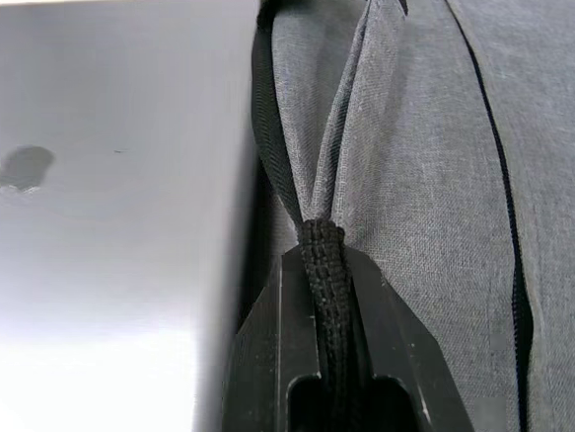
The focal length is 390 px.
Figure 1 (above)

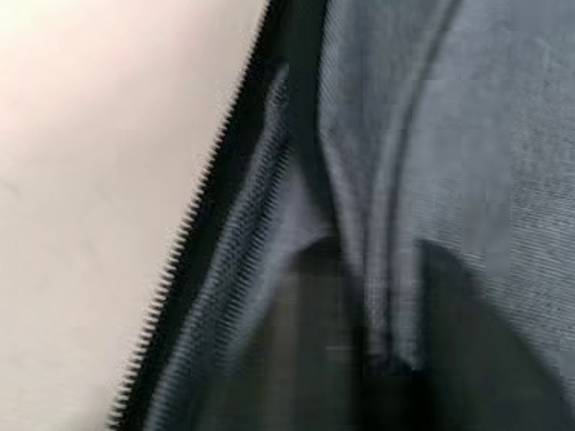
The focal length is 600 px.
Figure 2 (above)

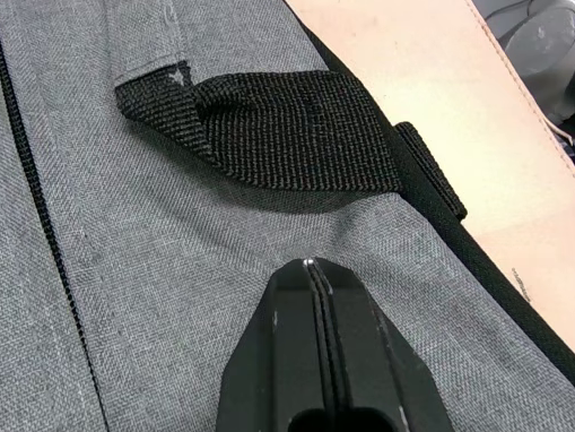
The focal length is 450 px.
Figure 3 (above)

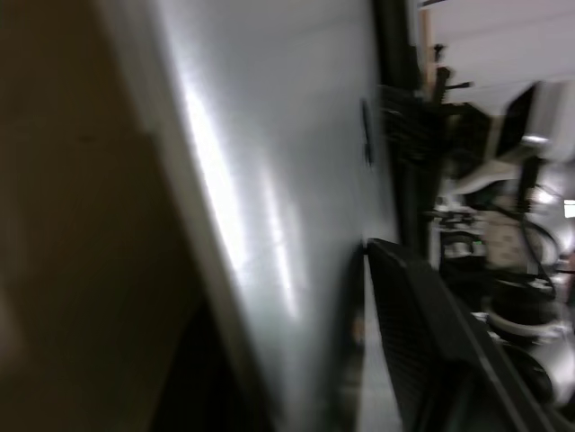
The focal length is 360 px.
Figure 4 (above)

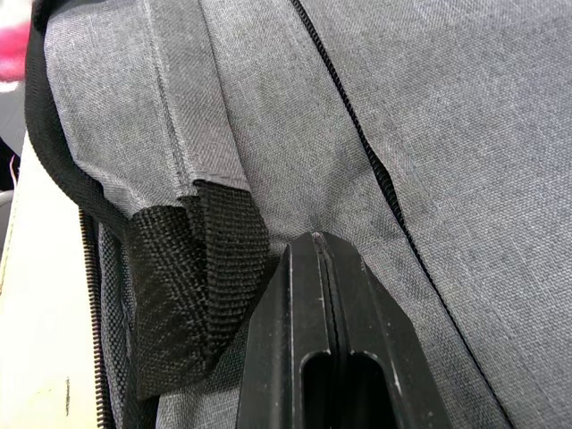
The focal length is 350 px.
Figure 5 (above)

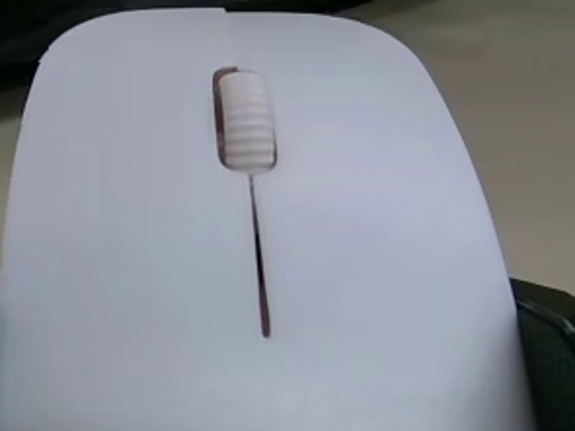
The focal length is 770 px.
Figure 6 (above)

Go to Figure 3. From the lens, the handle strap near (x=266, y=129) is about eleven centimetres away.
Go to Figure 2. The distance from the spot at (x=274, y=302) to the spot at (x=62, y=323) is five centimetres.
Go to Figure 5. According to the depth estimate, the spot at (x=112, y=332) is nine centimetres from the camera.
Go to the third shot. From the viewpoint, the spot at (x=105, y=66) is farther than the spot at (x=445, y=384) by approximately three centimetres.
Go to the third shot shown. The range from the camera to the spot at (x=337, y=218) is eleven centimetres.
